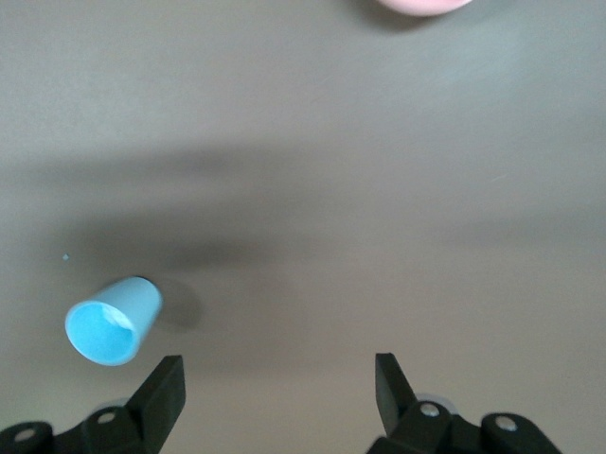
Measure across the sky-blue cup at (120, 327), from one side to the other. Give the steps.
Physical size ≈ 7.5 cm
Edge pixels: (101, 291), (135, 353)
Apparent size = √((135 − 101)² + (353 − 291)²) = 71 px
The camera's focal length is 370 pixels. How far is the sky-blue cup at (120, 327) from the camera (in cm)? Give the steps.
Depth = focal length × physical size / apparent size = 370 × 7.5 / 71 = 39.1 cm
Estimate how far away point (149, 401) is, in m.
0.117
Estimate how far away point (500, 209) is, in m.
0.387
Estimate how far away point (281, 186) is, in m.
0.399
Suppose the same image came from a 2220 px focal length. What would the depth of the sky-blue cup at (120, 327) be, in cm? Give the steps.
Depth = focal length × physical size / apparent size = 2220 × 7.5 / 71 = 234.5 cm
